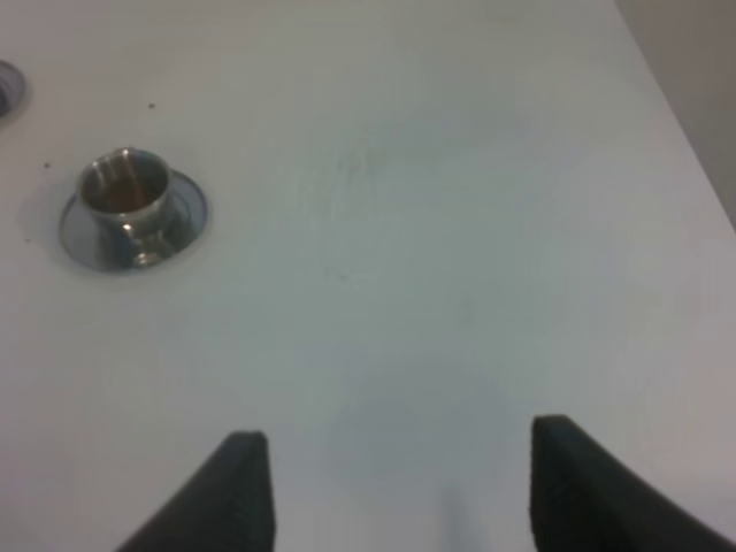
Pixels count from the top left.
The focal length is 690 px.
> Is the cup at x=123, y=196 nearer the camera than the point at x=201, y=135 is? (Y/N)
Y
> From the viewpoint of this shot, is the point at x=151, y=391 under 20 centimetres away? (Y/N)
N
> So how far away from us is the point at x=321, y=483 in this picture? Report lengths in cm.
approx. 37.1 centimetres
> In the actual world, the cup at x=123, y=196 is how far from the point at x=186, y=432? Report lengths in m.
approx. 0.161 metres
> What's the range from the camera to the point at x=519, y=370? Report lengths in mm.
approx. 415 millimetres
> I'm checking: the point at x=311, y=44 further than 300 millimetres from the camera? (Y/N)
Y
